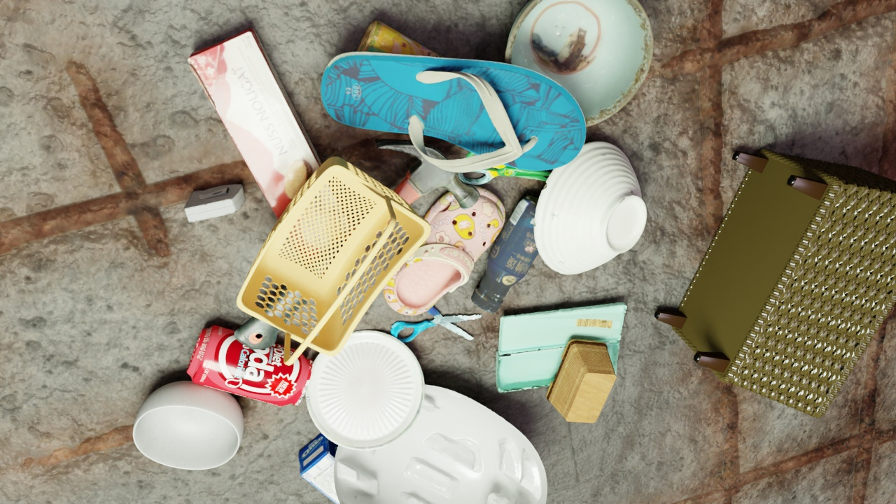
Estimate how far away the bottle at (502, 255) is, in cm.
84.0
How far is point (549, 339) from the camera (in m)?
0.92
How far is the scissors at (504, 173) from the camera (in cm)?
80.9
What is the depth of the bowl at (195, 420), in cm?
83.5
